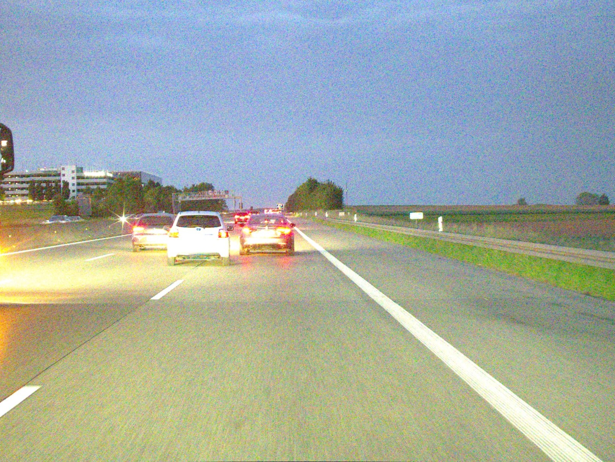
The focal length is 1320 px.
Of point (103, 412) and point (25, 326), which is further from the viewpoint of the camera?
point (25, 326)

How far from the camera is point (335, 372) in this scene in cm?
1232

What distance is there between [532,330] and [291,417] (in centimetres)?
768

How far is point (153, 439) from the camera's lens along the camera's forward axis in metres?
8.67

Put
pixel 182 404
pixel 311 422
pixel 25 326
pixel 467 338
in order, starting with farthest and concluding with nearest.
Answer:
pixel 25 326
pixel 467 338
pixel 182 404
pixel 311 422

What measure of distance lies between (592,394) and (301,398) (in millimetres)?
2414

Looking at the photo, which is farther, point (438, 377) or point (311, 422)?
point (438, 377)

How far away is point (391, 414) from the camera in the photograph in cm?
981

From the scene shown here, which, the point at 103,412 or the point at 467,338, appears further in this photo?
the point at 467,338

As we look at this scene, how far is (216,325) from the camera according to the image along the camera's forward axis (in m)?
17.1

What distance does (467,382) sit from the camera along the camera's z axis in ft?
38.2

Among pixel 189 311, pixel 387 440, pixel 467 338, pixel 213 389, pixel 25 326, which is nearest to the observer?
pixel 387 440

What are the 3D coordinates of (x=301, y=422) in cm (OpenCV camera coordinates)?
(-4, 135, 938)

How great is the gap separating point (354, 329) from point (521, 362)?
12.9ft

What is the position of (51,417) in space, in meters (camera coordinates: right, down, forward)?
(-1.84, 1.33, 9.44)

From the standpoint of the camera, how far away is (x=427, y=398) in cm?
1066

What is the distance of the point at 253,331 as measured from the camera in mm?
16382

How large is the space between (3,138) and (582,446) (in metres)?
12.4

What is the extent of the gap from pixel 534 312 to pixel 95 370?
924 cm

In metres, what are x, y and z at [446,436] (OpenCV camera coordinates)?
(0.94, 1.38, 8.93)

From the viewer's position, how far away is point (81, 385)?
11.4 metres

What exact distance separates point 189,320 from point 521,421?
29.0 feet

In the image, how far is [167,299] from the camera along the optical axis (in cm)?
2205
